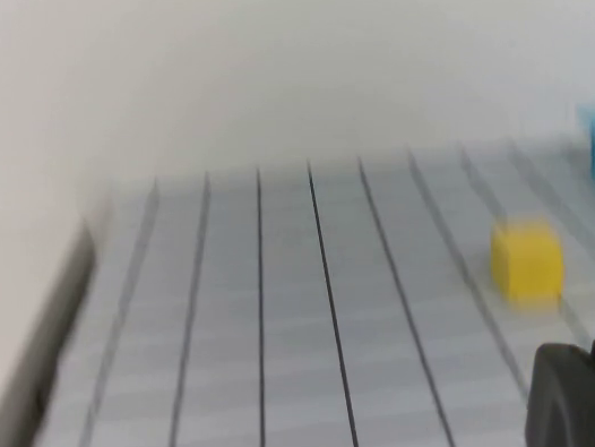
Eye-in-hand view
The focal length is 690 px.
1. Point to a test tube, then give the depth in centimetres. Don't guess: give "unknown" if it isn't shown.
unknown
